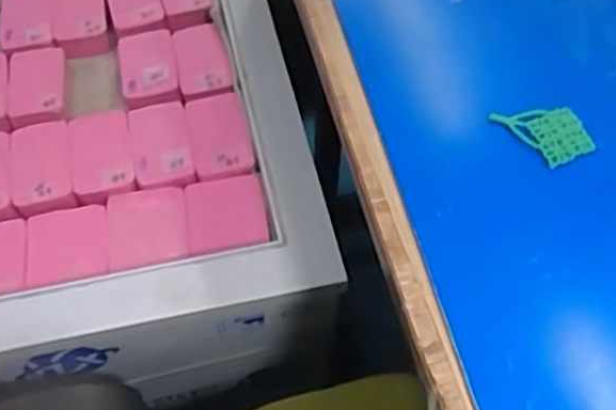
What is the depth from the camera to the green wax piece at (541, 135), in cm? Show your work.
Opposite edges: (488, 117), (595, 148)
True size parallel to the image plane ≈ 5.2 cm
Size in pixels = √((595 − 488)² + (148 − 117)²) = 111 px
Focal length ≈ 720 px
Distance from the camera = focal length × true size / size in pixels = 720 × 5.2 / 111 = 33.7 cm
